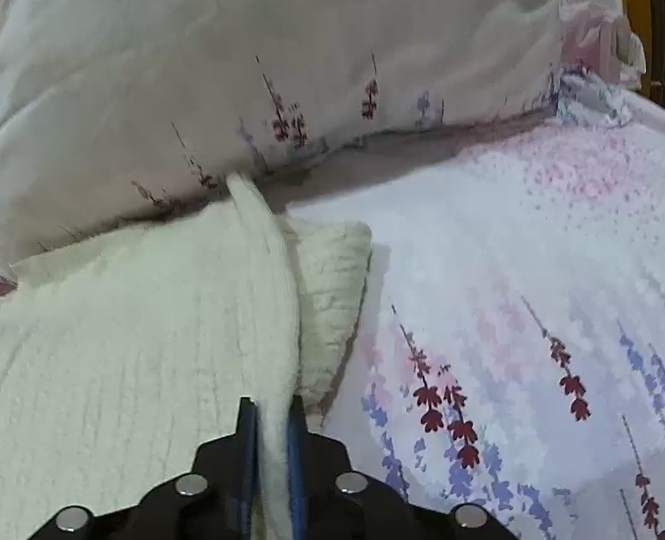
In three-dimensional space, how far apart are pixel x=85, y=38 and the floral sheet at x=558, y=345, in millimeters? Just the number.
272
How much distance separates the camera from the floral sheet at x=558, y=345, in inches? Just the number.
5.6
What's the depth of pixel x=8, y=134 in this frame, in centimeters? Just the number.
17.6
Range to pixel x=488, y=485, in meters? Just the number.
0.111
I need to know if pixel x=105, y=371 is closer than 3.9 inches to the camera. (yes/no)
No.
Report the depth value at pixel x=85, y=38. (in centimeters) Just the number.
15.1
